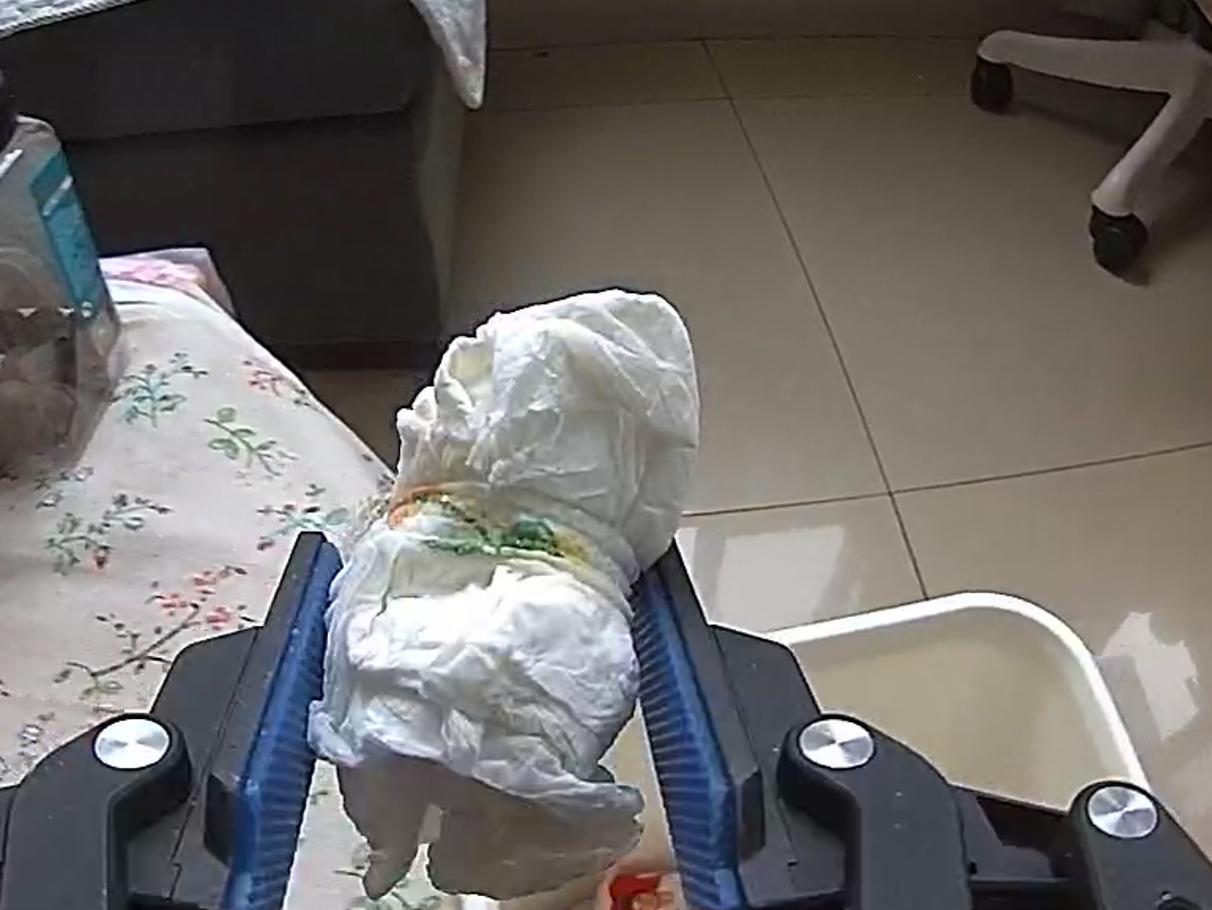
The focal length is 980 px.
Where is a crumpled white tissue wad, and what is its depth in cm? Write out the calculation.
Pixel: (524, 557)
Endpoints: (342, 570), (634, 614)
Span in the image = √((634 - 342)² + (614 - 570)²) = 295 px
True span ≈ 3.2 cm
Distance from the camera = focal length × true span / span in the image = 980 × 3.2 / 295 = 10.6 cm
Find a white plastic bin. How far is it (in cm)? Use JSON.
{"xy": [1044, 652], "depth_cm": 29.2}
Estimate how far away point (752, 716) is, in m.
0.084
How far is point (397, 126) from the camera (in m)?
0.638
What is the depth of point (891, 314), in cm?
81.0
